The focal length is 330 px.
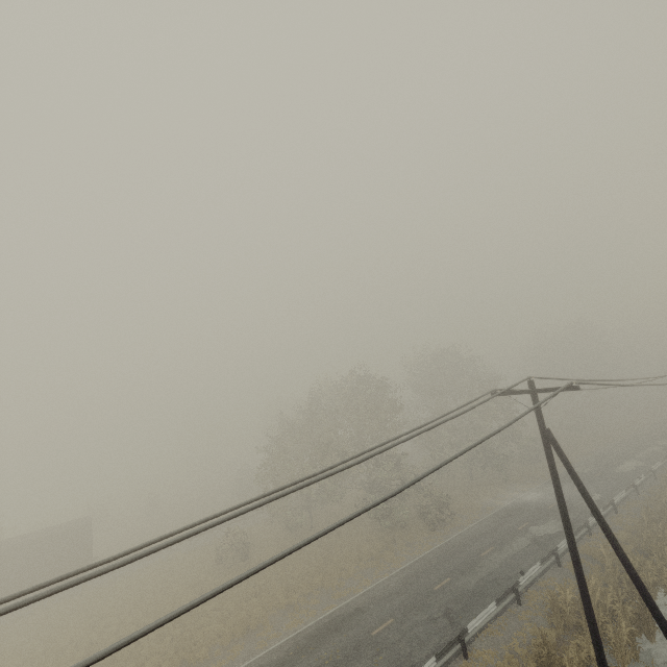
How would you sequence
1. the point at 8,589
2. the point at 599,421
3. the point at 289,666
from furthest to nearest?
the point at 599,421, the point at 8,589, the point at 289,666

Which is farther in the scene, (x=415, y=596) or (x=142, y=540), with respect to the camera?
(x=142, y=540)

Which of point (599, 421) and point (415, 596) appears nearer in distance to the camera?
point (415, 596)

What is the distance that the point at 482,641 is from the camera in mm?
16328

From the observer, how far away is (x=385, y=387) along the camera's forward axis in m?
34.6

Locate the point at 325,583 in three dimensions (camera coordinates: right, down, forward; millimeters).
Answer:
(-553, 17670, 23609)

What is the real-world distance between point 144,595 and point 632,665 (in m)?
30.7

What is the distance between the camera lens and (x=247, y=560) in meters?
29.3

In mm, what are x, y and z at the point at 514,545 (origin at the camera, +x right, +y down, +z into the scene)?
(13063, 15322, 24094)

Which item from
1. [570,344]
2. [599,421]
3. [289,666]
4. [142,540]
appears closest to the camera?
[289,666]

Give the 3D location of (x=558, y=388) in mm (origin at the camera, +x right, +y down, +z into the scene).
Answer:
(7197, 1753, 10688)

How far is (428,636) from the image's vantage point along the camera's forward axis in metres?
17.0

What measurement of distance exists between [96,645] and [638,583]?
29.1m

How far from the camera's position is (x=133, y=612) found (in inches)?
938

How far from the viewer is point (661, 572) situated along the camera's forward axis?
59.6 feet

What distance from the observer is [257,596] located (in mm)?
23266

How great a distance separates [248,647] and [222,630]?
2.65 m

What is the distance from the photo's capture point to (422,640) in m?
16.7

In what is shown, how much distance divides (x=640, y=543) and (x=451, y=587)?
12942mm

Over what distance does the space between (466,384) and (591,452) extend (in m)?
21.5

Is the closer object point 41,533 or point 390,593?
point 390,593
